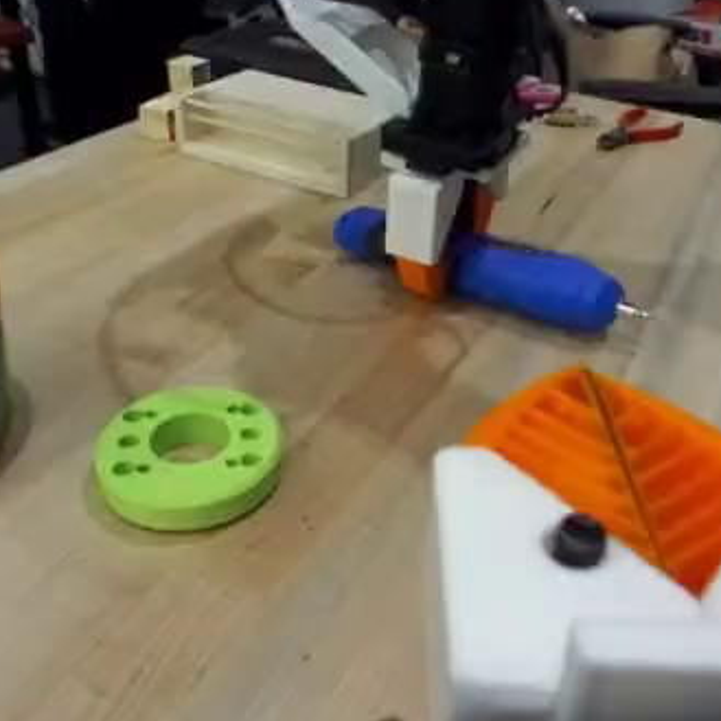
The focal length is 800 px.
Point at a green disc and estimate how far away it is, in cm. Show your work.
Location: (191, 445)
Edges: (95, 459), (279, 459)
Size in pixels = 279 - 95 = 184 px
Actual size ≈ 8.4 cm
Depth = focal length · actual size / size in pixels = 800 · 8.4 / 184 = 36.5 cm
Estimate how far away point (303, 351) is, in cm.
48.7
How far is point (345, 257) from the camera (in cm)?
59.0
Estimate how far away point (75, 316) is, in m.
0.505
